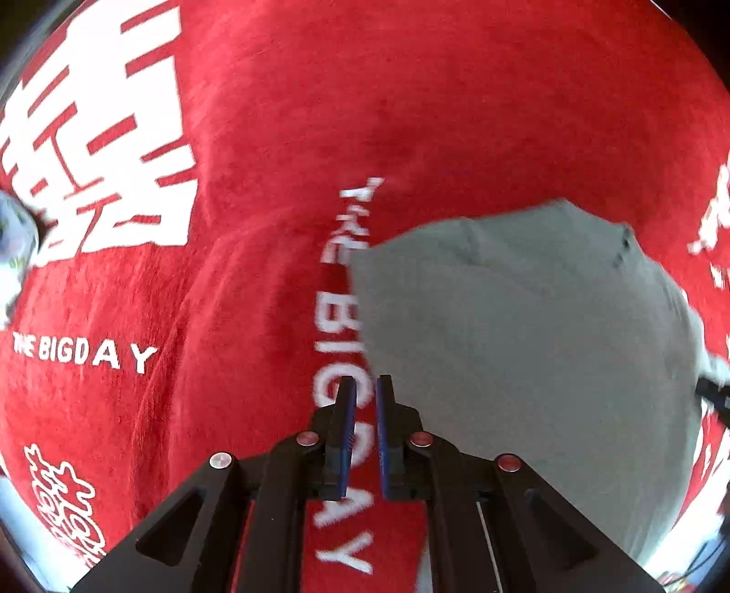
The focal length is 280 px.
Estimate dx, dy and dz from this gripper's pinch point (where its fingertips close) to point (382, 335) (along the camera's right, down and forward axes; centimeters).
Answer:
(1.0, -1.8, 4.9)

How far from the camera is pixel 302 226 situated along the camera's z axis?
230mm

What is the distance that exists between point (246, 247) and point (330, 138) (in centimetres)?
12.2

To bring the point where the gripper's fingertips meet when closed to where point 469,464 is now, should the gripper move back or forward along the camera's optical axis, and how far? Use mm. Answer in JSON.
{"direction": "back", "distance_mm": 62}

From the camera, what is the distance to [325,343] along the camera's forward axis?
190 mm

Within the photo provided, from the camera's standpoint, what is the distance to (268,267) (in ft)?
0.712

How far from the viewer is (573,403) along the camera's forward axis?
0.499 feet

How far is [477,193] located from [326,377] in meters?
0.207

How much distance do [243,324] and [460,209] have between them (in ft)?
0.681

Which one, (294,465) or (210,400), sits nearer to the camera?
(294,465)

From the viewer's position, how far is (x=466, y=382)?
0.164m

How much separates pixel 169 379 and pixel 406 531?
213mm

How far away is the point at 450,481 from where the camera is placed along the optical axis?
0.190 feet

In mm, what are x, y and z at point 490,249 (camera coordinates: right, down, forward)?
(98, -47, 205)

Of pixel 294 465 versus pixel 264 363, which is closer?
pixel 294 465

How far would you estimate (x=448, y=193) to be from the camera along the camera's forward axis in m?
0.233

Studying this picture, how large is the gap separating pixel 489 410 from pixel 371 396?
75 millimetres

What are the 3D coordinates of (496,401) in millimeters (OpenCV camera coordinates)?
(82, 59, 158)

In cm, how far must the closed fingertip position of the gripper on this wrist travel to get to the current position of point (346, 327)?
6.7

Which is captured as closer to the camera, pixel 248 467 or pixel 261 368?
pixel 248 467

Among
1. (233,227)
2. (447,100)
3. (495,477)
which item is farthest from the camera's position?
(233,227)

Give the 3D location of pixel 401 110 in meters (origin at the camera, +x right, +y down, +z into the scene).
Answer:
(0.027, -0.161, 0.186)

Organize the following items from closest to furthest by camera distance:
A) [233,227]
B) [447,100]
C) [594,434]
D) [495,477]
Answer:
[495,477] < [594,434] < [447,100] < [233,227]

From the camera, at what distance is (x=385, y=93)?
173 mm

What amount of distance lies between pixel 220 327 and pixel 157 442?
0.114 metres

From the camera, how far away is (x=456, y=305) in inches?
7.31

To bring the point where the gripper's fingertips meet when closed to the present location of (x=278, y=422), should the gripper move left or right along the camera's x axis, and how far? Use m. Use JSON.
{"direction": "left", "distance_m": 0.060}
